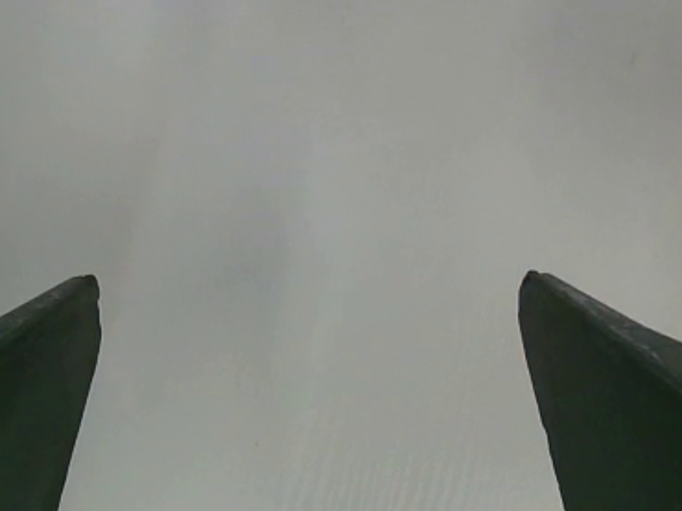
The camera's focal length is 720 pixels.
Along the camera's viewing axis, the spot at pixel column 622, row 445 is 10.6 cm out.
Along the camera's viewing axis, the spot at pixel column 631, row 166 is 29.2 cm out.
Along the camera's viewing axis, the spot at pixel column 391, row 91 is 29.0 cm out.
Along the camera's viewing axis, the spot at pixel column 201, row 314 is 26.3 cm out.
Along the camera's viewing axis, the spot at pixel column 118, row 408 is 25.3 cm out.
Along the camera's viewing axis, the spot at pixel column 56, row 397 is 12.5 cm out.
